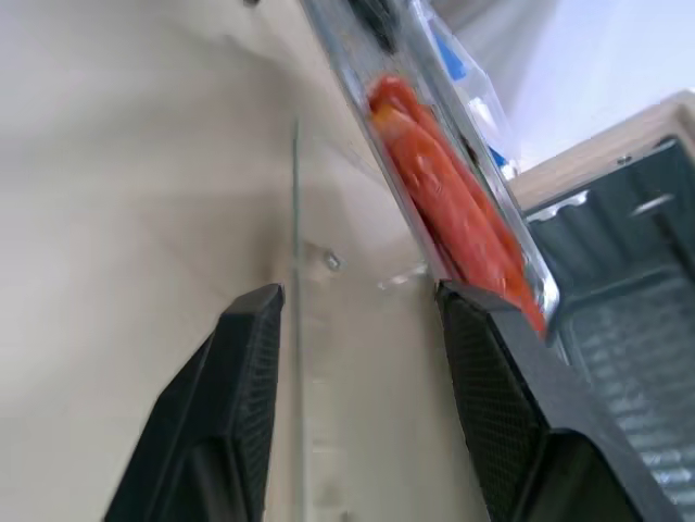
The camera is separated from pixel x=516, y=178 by twelve inches.
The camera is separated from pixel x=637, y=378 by fifteen inches.
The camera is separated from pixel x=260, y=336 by three inches.
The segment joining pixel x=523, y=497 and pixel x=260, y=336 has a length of two inches.
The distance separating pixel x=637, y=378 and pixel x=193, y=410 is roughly seventeen inches.
